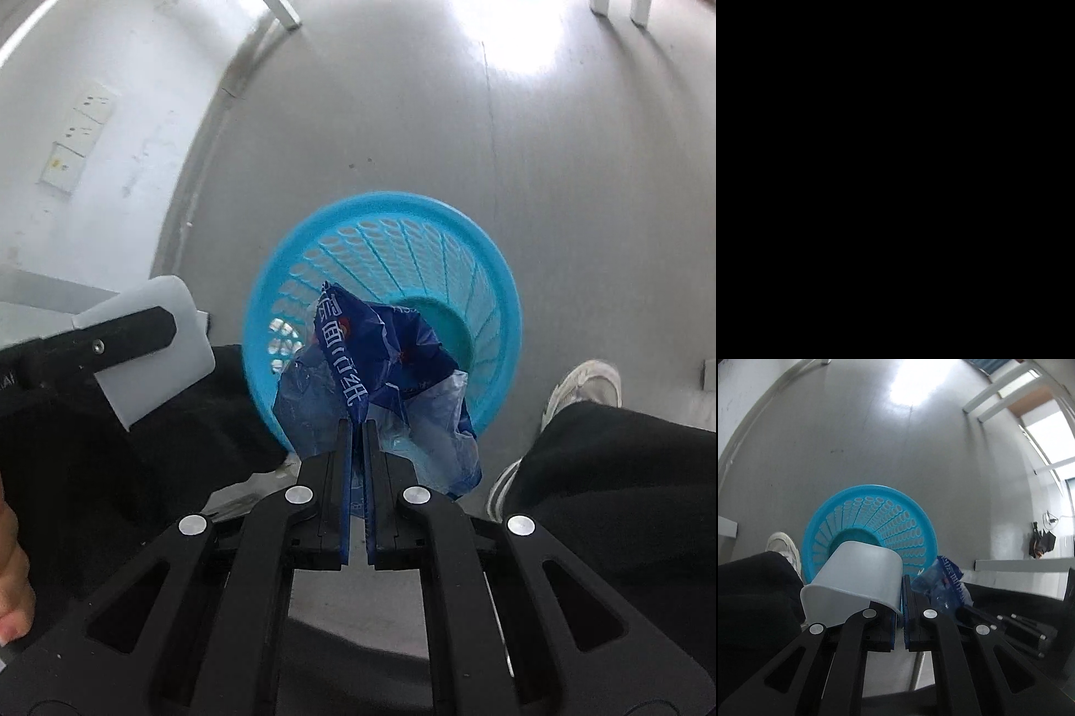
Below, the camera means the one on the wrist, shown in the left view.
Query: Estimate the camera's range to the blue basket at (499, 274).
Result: Approx. 0.263 meters
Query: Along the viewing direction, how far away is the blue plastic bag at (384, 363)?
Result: Approx. 0.138 meters
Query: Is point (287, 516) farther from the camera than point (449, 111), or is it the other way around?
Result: Point (449, 111)
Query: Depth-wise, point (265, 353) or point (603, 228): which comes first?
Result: Point (265, 353)
